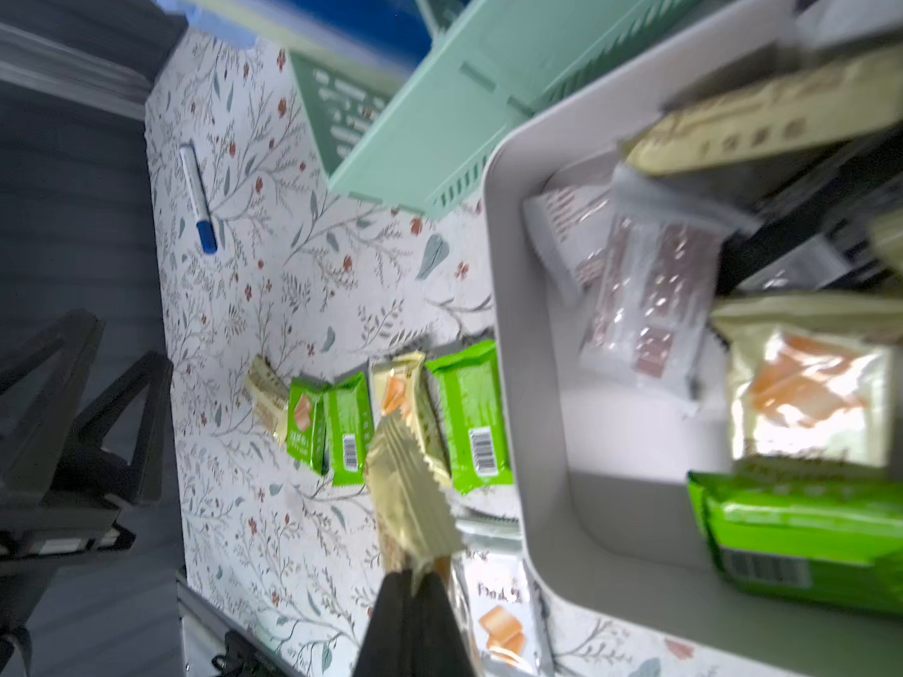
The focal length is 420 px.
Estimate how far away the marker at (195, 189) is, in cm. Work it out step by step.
True size ≈ 15.1 cm
Opposite edges: (184, 143), (211, 254)
Size in pixels = √((211 − 184)² + (254 − 143)²) = 114 px
Depth = focal length × true size ÷ size in pixels = 420 × 15.1 ÷ 114 = 55.6 cm
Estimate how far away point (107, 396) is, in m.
0.252
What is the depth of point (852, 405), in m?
0.136
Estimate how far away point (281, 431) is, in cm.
41.4
